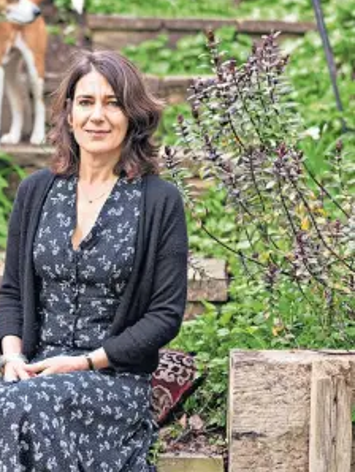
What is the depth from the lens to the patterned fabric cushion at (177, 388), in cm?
391.6
